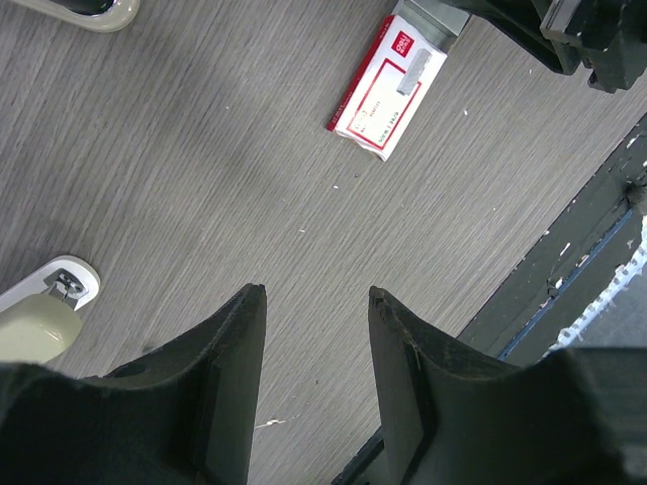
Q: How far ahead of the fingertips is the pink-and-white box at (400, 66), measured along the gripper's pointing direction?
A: 12.9 centimeters ahead.
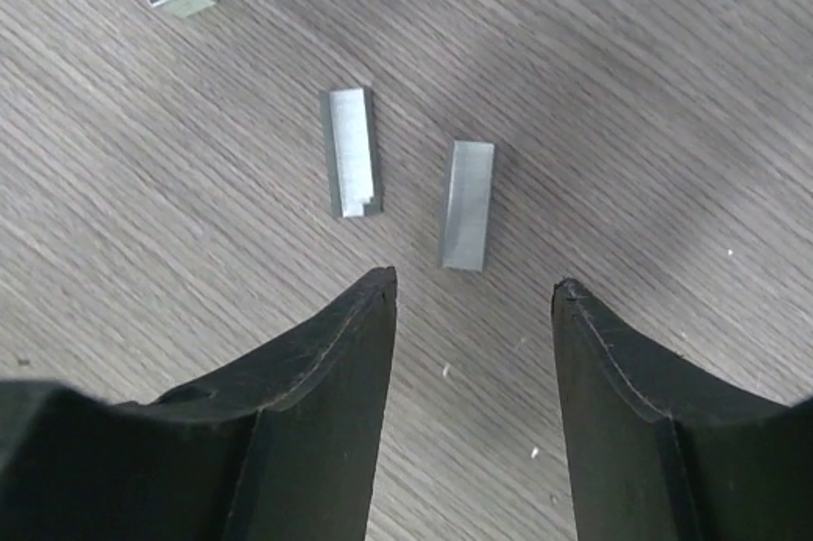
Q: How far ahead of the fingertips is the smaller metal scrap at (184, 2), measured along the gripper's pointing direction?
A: 6.8 centimeters ahead.
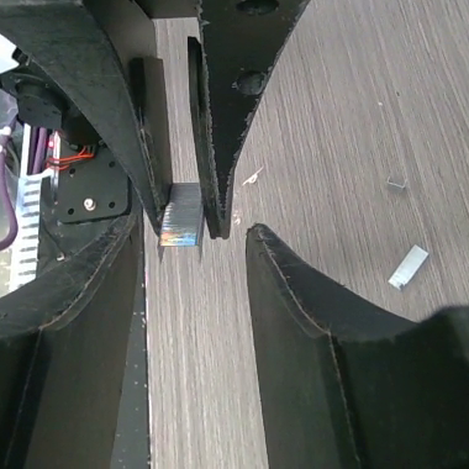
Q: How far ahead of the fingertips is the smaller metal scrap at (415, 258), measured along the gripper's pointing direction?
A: 9.8 centimeters ahead.
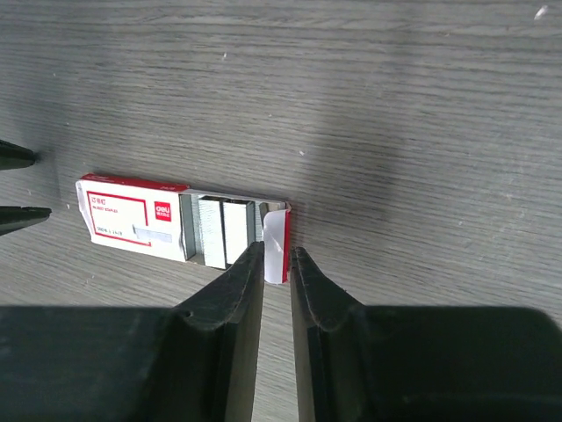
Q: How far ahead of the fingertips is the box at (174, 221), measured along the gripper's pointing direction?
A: 2.4 centimeters ahead.
